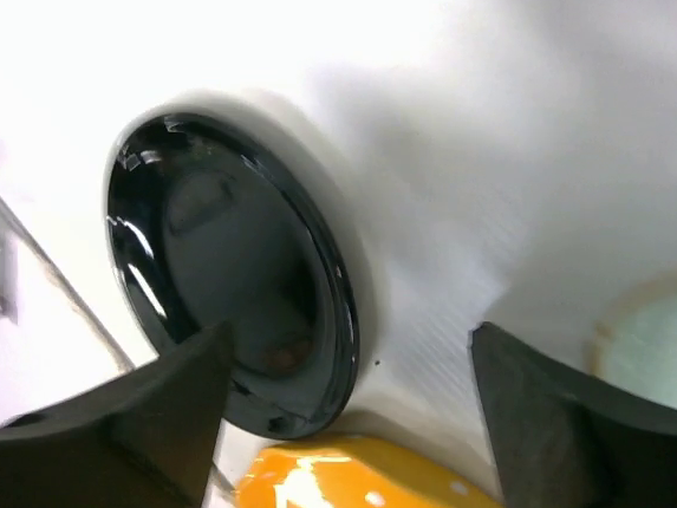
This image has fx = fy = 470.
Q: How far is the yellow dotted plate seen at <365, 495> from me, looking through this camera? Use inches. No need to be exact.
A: 7
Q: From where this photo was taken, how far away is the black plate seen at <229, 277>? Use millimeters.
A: 209
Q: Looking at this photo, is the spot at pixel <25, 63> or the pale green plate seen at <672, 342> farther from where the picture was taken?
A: spot at pixel <25, 63>
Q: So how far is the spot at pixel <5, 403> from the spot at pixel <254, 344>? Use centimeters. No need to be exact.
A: 48
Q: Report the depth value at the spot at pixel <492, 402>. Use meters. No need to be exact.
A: 0.13
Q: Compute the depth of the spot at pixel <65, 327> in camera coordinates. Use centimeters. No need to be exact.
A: 35
